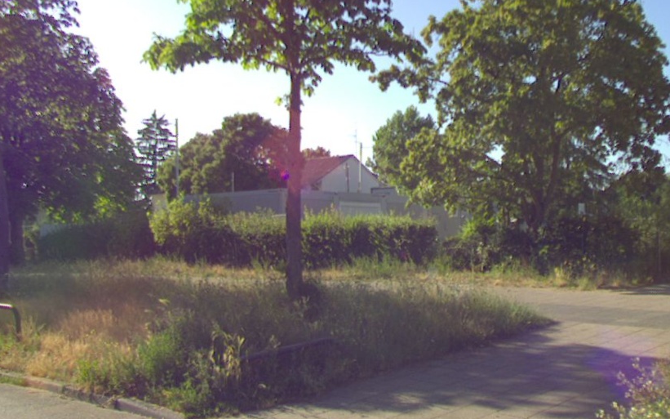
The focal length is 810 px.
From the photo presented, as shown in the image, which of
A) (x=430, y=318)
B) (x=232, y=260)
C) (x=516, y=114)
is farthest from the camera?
(x=232, y=260)

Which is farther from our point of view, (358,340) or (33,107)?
(33,107)

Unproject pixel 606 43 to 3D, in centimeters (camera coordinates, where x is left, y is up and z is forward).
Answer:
(-553, 327, 1642)

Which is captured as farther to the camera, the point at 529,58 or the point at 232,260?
the point at 232,260

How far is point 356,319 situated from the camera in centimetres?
933

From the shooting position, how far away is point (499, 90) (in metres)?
16.3

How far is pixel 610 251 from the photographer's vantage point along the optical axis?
16948 millimetres

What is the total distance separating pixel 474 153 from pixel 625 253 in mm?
3718

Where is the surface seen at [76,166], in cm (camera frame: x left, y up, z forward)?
(1244, 201, 3969)

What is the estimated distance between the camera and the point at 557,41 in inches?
606

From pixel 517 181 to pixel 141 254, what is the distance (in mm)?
14922

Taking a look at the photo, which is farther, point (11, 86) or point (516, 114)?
point (11, 86)

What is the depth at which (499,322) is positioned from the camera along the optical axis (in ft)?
33.0

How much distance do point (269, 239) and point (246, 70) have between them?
44.4ft

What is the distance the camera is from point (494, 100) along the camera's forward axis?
17.6 metres

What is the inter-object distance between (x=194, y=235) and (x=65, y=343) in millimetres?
16220

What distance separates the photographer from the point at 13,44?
18.4m

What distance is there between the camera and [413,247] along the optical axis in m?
20.3

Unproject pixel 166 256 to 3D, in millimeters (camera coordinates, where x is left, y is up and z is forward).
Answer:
(5588, -1524, 27220)

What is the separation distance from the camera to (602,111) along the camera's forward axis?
15.5 m

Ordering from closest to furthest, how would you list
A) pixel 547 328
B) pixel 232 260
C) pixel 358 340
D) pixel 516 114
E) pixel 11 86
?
pixel 358 340 → pixel 547 328 → pixel 516 114 → pixel 11 86 → pixel 232 260

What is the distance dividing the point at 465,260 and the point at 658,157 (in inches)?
202

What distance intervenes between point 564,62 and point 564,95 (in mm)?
1402
